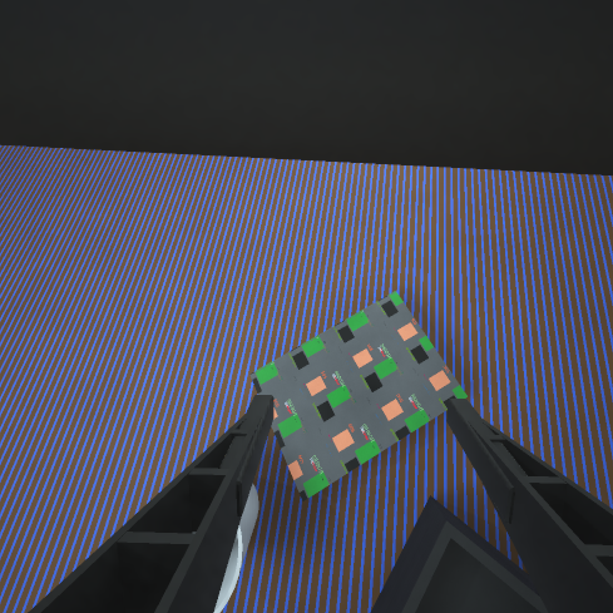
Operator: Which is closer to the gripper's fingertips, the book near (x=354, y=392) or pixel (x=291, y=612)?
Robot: the book near (x=354, y=392)
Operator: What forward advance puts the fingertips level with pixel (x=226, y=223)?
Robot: 0.311 m
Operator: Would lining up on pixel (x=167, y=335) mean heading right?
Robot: no
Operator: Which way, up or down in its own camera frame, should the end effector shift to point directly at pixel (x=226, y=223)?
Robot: up
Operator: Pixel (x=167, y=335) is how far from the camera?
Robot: 0.349 m
